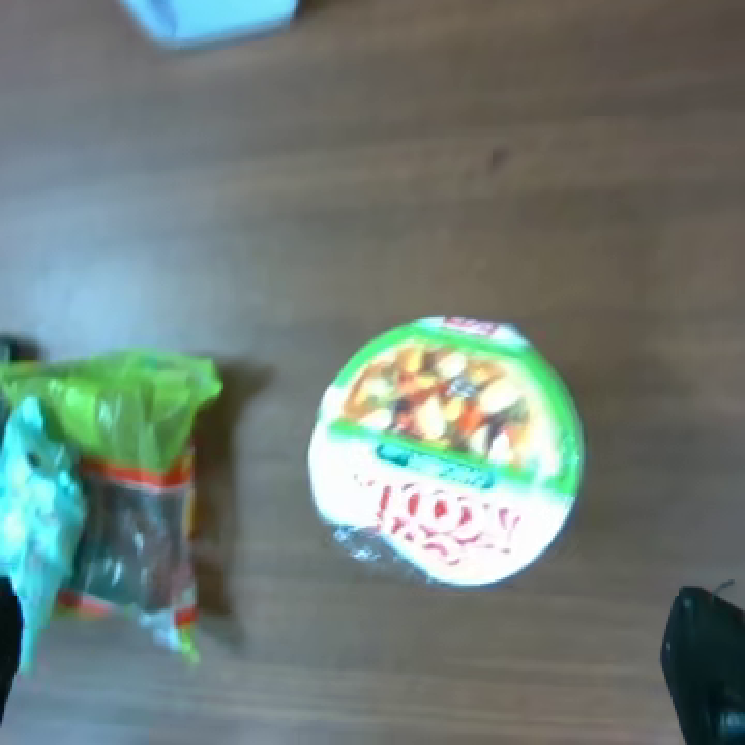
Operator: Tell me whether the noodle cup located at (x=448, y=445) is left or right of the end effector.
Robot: right
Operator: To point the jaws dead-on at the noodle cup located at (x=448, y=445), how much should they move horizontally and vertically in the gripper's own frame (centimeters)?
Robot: 3.7 right; 5.1 down
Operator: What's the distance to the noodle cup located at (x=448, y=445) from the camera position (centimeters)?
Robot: 23.7
